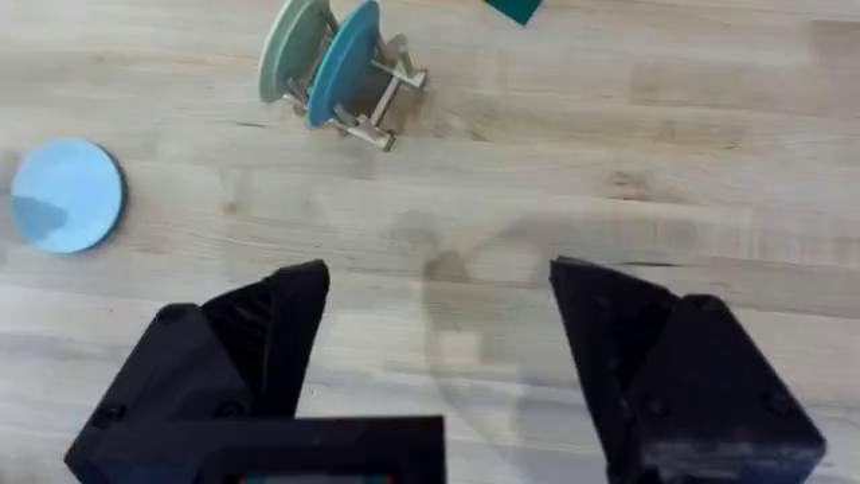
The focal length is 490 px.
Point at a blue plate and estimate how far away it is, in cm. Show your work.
Position in the image: (67, 183)
Edges: (67, 140), (67, 252)
Size in pixels = 252 − 140 = 112 px
Physical size ≈ 11.3 cm
Distance from the camera = focal length × physical size / size in pixels = 490 × 11.3 / 112 = 49.4 cm
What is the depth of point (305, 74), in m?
0.443
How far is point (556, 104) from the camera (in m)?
0.470
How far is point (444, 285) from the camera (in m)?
0.468
